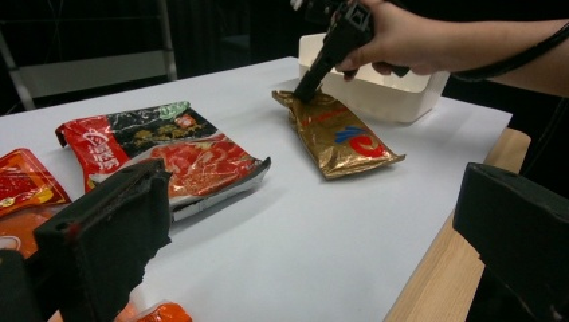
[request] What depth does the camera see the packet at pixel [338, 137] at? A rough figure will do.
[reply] about 0.33 meters
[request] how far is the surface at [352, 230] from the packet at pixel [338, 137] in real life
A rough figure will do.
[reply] about 0.12 meters
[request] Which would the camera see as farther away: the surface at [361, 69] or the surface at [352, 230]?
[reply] the surface at [361, 69]
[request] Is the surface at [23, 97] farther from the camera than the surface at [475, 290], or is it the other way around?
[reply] the surface at [23, 97]
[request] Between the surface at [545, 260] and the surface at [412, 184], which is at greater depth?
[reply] the surface at [412, 184]
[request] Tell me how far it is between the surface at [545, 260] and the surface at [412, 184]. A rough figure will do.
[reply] about 0.26 meters
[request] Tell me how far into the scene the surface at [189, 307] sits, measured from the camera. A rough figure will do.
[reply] about 0.18 meters
